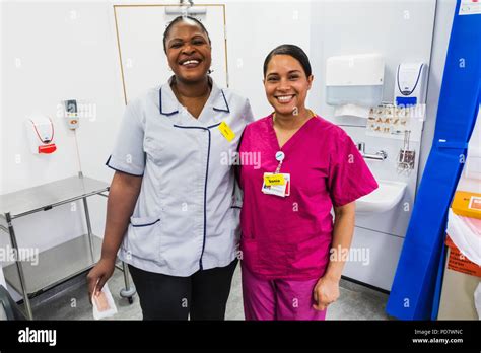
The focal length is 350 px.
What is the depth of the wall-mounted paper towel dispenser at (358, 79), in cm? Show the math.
Edges: (325, 79), (384, 79)
True span ≈ 31.1 cm
Span in the image = 384 - 325 = 59 px
Depth = focal length × true span / span in the image = 350 × 31.1 / 59 = 184.5 cm
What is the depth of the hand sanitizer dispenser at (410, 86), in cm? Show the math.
Edges: (410, 61), (410, 106)
True span ≈ 21.6 cm
Span in the image = 106 - 61 = 45 px
Depth = focal length × true span / span in the image = 350 × 21.6 / 45 = 168.0 cm
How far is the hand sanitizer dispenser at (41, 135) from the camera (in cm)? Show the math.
Edges: (41, 115), (41, 154)
True span ≈ 22.9 cm
Span in the image = 154 - 115 = 39 px
Depth = focal length × true span / span in the image = 350 × 22.9 / 39 = 205.5 cm
